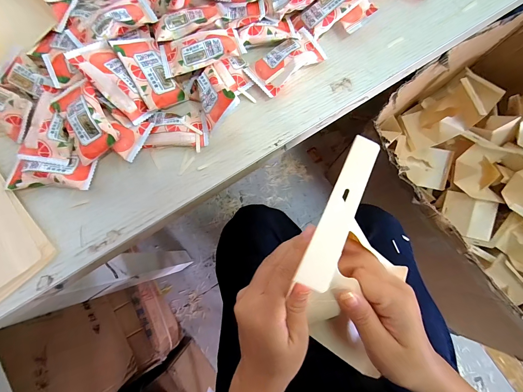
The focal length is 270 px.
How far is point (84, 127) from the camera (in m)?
0.22
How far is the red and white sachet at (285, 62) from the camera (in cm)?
26.3
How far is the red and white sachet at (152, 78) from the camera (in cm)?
24.5
